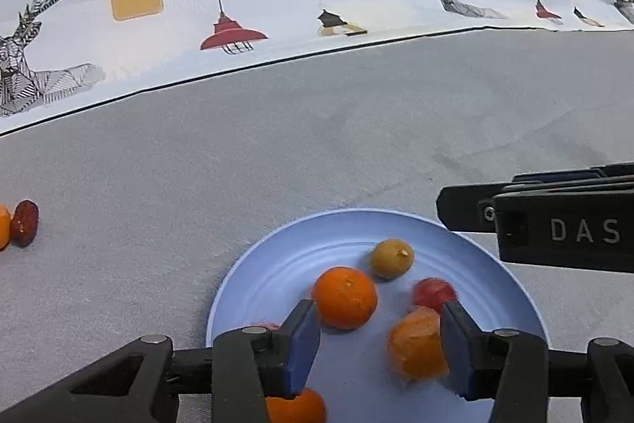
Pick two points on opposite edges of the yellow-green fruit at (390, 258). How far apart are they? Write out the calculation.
Real span: about 2.5 cm
Edge pixels: (377, 245), (405, 273)
Apparent span = sqrt((405 - 377)^2 + (273 - 245)^2) = 40 px
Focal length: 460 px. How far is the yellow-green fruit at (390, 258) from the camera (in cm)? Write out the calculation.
Distance = focal length * real span / apparent span = 460 * 2.5 / 40 = 28.8 cm
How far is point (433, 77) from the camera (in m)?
0.508
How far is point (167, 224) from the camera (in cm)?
29.2
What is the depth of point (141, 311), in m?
0.243
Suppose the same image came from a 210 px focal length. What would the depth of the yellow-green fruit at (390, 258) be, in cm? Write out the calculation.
Distance = focal length * real span / apparent span = 210 * 2.5 / 40 = 13.1 cm
